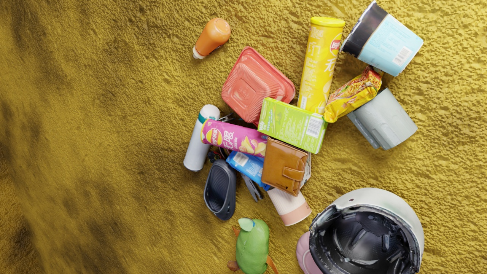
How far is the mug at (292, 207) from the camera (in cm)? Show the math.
Opposite edges: (274, 188), (293, 224)
Actual size parallel to the image plane ≈ 11.3 cm
Size in the image = √((293 − 274)² + (224 − 188)²) = 41 px
Focal length ≈ 350 px
Depth = focal length × actual size / size in the image = 350 × 11.3 / 41 = 96.5 cm
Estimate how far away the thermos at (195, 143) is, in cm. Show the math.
Opposite edges: (213, 105), (191, 170)
Actual size parallel to the image plane ≈ 21.2 cm
Size in the image = √((213 − 191)² + (170 − 105)²) = 69 px
Depth = focal length × actual size / size in the image = 350 × 21.2 / 69 = 107.5 cm
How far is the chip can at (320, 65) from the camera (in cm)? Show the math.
Opposite edges: (328, 17), (307, 110)
Actual size parallel to the image plane ≈ 21.0 cm
Size in the image = √((328 − 307)² + (110 − 17)²) = 95 px
Depth = focal length × actual size / size in the image = 350 × 21.0 / 95 = 77.4 cm
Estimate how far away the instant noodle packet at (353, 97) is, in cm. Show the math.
Opposite edges: (324, 119), (383, 72)
Actual size parallel to the image plane ≈ 15.7 cm
Size in the image = √((383 − 324)² + (119 − 72)²) = 75 px
Depth = focal length × actual size / size in the image = 350 × 15.7 / 75 = 73.3 cm
